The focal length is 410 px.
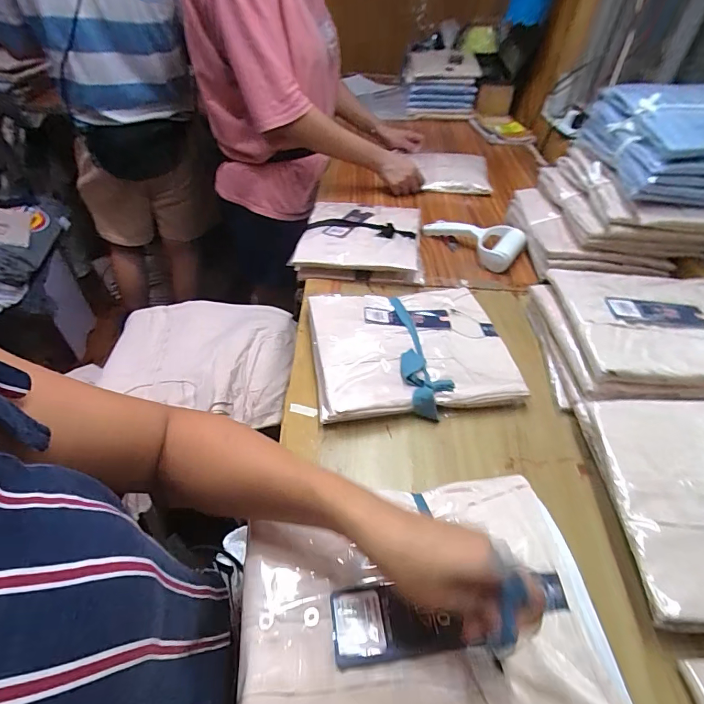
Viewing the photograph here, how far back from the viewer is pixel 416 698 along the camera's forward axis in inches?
10.24

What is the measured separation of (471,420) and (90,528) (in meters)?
0.41

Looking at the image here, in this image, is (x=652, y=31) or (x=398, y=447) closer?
(x=398, y=447)

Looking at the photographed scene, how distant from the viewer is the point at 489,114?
4.465 feet

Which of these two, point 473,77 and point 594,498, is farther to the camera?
point 473,77

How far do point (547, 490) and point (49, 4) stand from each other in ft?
4.53

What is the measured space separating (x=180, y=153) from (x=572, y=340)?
3.906 ft

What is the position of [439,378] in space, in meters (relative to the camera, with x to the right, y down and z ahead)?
(0.111, 0.034, 0.515)

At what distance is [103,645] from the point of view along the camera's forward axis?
0.17m

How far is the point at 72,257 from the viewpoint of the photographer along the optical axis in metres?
1.89

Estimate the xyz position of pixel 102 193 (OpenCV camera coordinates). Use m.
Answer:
(-0.796, -0.505, 1.301)

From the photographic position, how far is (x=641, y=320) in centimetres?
51.7

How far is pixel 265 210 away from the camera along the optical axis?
0.98 meters

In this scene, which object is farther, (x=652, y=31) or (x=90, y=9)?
(x=90, y=9)

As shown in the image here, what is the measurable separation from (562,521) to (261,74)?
2.770ft

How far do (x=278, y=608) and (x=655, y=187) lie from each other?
0.70 meters

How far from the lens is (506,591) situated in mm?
225

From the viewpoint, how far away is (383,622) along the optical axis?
0.28 meters

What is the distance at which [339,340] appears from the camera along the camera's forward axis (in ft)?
1.73

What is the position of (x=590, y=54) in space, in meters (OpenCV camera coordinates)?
(0.649, -0.810, 1.110)

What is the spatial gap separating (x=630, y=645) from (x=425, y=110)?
4.848 feet

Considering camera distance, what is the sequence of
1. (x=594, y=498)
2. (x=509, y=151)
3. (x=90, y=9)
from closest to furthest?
(x=594, y=498) < (x=90, y=9) < (x=509, y=151)

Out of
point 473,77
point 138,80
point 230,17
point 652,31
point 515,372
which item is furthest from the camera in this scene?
point 473,77
